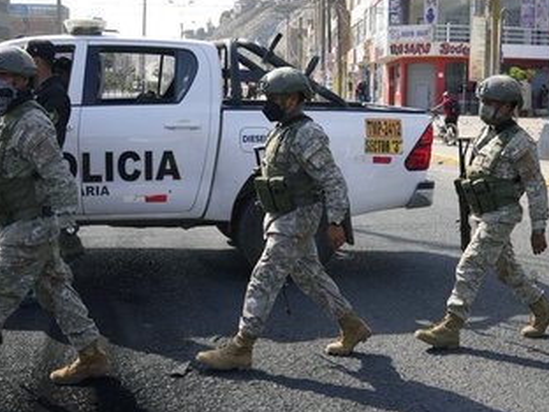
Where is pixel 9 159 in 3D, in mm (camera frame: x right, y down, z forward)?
(-1302, -233, 4938)

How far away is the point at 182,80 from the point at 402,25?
42511mm

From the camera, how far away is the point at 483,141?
19.7 feet

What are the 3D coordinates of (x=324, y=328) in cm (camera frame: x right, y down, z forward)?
(33, 79, 631)

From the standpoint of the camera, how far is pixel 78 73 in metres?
7.56

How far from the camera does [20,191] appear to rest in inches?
195

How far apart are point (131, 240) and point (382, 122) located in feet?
9.60

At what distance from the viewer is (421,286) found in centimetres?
767

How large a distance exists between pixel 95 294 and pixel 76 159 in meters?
1.02

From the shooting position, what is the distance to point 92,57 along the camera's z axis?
7.61 metres

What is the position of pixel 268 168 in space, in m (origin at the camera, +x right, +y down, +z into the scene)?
(-0.03, -0.21, 5.49)

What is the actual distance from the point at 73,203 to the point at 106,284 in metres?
2.63

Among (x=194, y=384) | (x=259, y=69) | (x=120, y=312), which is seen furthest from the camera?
(x=259, y=69)

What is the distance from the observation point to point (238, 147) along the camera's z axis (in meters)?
7.63

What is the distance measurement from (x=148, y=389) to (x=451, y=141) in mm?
22991

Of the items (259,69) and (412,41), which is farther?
(412,41)

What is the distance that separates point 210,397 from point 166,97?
10.9 feet

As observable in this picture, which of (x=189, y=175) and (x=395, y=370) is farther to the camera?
(x=189, y=175)

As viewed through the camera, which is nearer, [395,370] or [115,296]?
[395,370]

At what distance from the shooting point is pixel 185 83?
7.71 m

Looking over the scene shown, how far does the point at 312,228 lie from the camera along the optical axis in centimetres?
549

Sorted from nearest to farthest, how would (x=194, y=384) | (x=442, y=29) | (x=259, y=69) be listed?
(x=194, y=384) → (x=259, y=69) → (x=442, y=29)

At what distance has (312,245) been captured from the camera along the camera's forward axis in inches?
218
